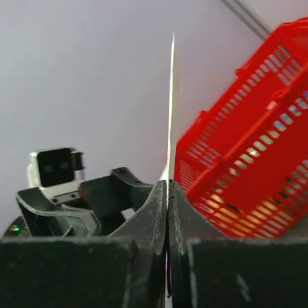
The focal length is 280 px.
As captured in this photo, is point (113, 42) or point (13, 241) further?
point (113, 42)

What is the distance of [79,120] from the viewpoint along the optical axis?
2.458 feet

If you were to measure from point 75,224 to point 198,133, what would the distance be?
59.6 cm

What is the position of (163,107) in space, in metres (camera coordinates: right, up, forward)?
(0.027, 0.130, 0.776)

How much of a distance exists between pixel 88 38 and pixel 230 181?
514 mm

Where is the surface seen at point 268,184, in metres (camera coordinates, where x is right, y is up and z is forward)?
(0.215, -0.057, 0.505)

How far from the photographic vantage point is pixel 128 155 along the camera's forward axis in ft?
2.568

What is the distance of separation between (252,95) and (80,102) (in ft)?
1.479

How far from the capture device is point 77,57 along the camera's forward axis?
2.374ft

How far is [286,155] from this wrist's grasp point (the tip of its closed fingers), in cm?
39.8

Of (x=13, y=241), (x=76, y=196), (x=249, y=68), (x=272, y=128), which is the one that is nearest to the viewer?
(x=13, y=241)

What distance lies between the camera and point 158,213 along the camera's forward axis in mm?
97

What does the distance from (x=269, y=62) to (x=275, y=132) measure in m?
0.316

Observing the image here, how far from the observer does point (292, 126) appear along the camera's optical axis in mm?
451

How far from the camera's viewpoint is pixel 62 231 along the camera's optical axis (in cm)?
23.3

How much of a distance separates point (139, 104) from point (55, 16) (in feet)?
0.979

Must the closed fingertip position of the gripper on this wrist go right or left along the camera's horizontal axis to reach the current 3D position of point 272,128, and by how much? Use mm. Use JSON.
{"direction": "right", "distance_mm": 191}

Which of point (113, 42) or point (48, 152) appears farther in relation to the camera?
point (113, 42)

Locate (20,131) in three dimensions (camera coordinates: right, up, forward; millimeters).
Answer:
(-343, 59, 732)

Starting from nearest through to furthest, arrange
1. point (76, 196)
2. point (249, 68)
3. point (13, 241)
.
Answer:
point (13, 241)
point (76, 196)
point (249, 68)

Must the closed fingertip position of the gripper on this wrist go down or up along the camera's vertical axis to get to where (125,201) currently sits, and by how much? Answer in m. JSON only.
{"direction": "down", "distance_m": 0.035}

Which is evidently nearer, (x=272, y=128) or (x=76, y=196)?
(x=76, y=196)

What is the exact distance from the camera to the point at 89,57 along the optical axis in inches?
28.69

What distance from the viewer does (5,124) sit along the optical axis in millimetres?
724

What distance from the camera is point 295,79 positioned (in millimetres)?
407

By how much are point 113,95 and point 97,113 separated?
66mm

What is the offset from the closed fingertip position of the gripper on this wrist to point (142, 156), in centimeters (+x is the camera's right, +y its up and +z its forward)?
(-3.8, 1.2, 63.9)
